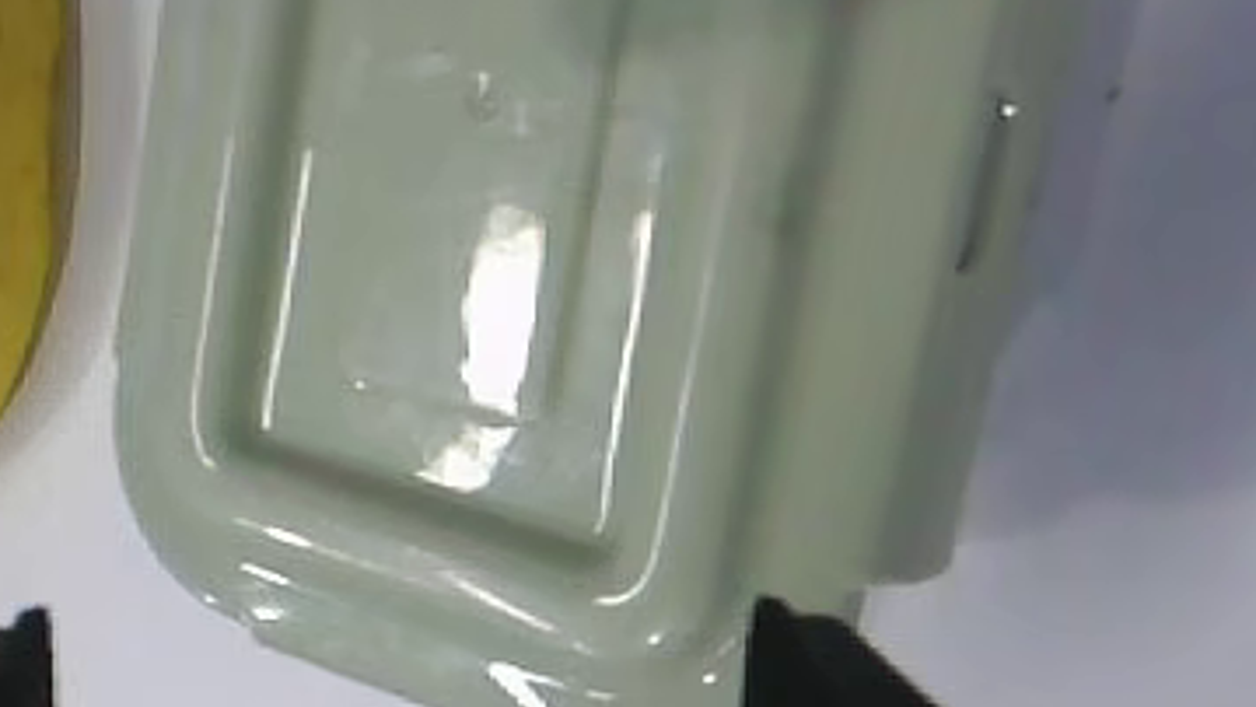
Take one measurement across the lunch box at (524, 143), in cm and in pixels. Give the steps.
True span ≈ 11.6 cm
Edge pixels: (151, 96), (1064, 211)
Span in the image = √((1064 - 151)² + (211 - 96)²) = 920 px
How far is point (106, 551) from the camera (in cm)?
30.6
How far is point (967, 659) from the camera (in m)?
0.226
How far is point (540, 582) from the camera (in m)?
0.190
